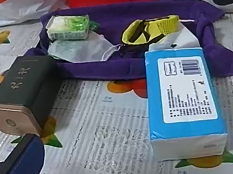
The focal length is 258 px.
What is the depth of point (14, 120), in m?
0.331
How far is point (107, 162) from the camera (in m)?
0.315
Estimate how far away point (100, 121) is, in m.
0.374
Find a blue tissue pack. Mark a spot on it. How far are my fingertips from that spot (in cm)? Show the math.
Where the fingertips would meet: pixel (146, 136), depth: about 12.9 cm
Blue tissue pack: pixel (183, 99), depth: about 31.3 cm
Forward = object depth - fingertip depth = 31.3 - 12.9 = 18.4 cm
Right of the fingertips: about 4.7 cm
Down from the fingertips: about 0.5 cm
Straight-line distance = sqrt(forward^2 + right^2 + down^2) = sqrt(18.4^2 + 4.7^2 + 0.5^2) = 19.0 cm
